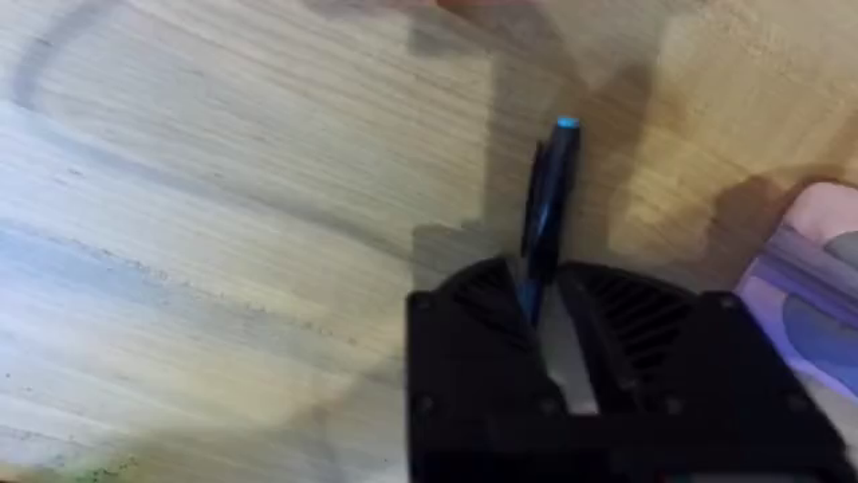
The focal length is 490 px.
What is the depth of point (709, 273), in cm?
21.2
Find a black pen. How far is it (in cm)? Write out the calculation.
Pixel: (543, 222)
Edges: (526, 217), (561, 224)
Apparent size = sqrt((561 - 526)^2 + (224 - 217)^2) = 36 px
True size: about 1.5 cm
Distance = focal length * true size / apparent size = 490 * 1.5 / 36 = 20.4 cm
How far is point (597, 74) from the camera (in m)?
0.18
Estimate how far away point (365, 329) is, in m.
0.21
